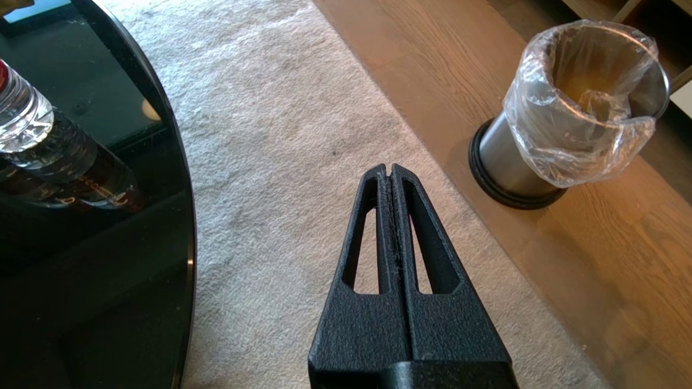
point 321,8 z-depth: 1.004 m
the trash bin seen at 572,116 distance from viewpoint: 0.525 m
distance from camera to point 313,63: 0.930 m
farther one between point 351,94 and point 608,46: Point 351,94
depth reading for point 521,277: 0.737 m
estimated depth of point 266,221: 0.773 m
